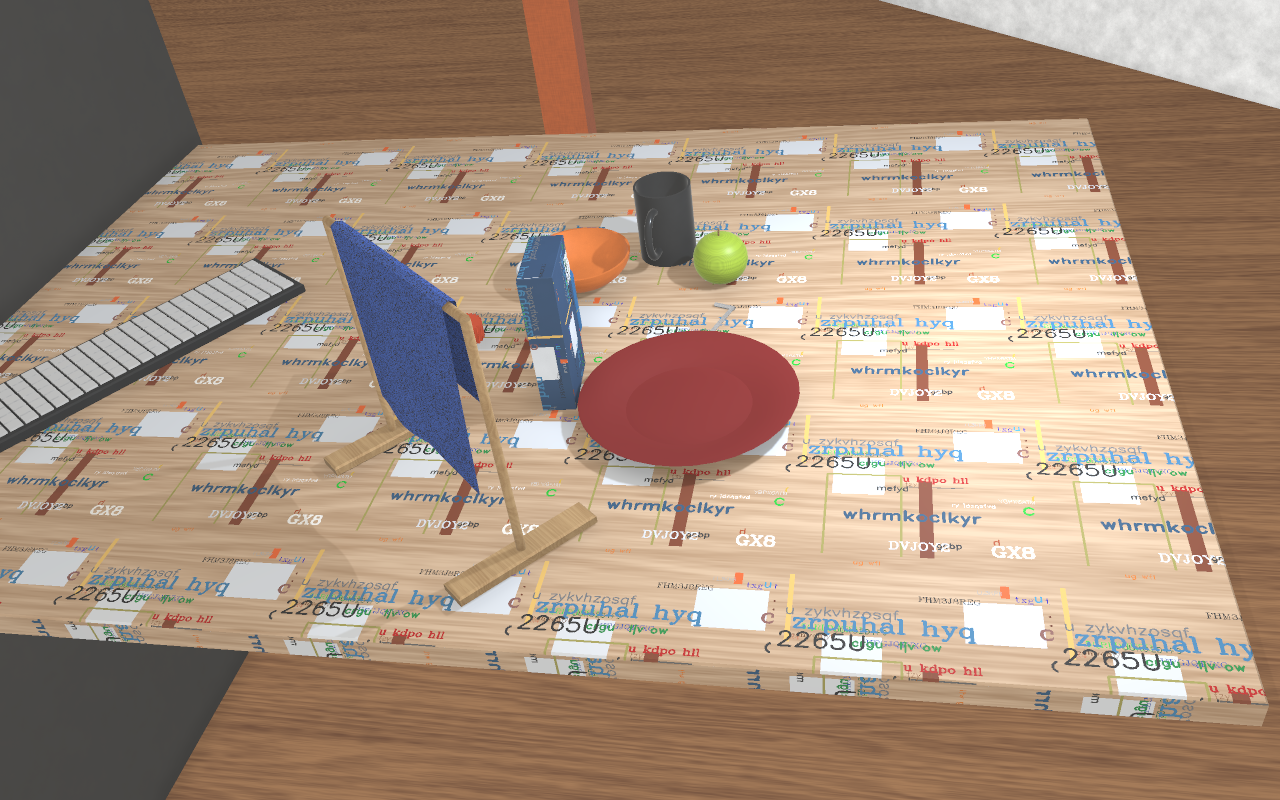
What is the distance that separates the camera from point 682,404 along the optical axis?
1.252 meters

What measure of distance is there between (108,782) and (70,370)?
776mm

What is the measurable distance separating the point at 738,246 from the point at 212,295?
0.724 metres

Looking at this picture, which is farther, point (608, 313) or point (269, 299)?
point (269, 299)

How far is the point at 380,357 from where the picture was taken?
44.56 inches

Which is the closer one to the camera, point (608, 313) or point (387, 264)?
point (387, 264)

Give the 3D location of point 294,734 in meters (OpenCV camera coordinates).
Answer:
(-0.630, 0.610, 2.048)

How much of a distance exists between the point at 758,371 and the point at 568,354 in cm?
21.7

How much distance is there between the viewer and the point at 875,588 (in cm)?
101.2

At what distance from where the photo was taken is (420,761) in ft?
6.466

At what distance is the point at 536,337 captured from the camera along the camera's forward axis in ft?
3.988

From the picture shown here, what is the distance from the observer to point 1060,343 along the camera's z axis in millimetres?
1269

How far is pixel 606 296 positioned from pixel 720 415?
304 mm

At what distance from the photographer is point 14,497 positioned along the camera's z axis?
4.137 feet

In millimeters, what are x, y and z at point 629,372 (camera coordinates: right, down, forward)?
(-12, -32, 1300)

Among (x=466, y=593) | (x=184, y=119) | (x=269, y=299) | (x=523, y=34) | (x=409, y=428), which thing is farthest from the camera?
(x=523, y=34)

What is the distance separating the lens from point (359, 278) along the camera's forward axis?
42.35 inches
